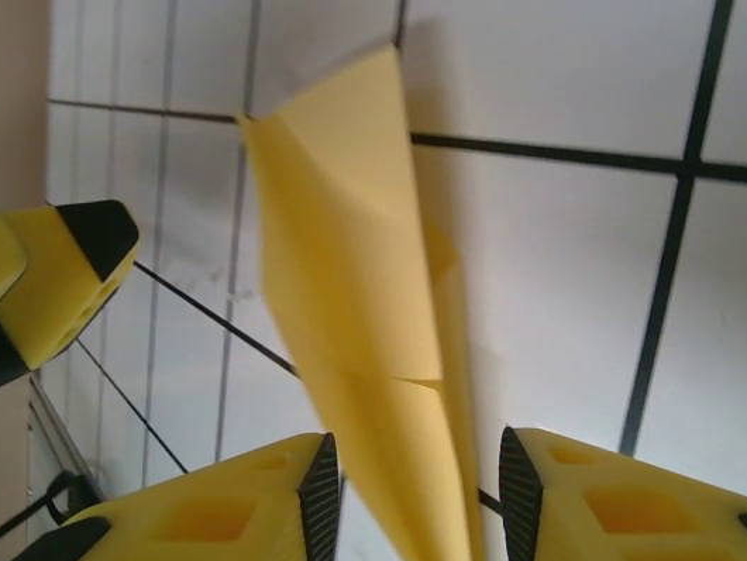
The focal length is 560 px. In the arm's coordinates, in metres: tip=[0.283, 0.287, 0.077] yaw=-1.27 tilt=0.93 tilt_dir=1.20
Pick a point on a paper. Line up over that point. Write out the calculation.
Paper: pixel (371, 322)
Spot straight below the gripper: (601, 402)
Gap right in the picture ≈ -0.071 m
Gap up in the picture ≈ 0.018 m
Picture right, in the arm's axes = (cos(yaw), sin(yaw)) = (cos(-1.27), sin(-1.27)) = (0.296, -0.955)
Picture up, in the arm's axes = (-sin(yaw), cos(yaw)) = (0.955, 0.296)
Move = gap right × picture right + gap up × picture up = -0.071 × (0.296, -0.955) + 0.018 × (0.955, 0.296) = (-0.004, 0.073) m
Goal = tip + move = (0.283, 0.287) + (-0.004, 0.073) = (0.279, 0.360) m
Distance to move = √((-0.004)² + 0.073²) = 0.073 m
Already lined up (within 0.02 m)? 0.073 ≥ 0.02, so no
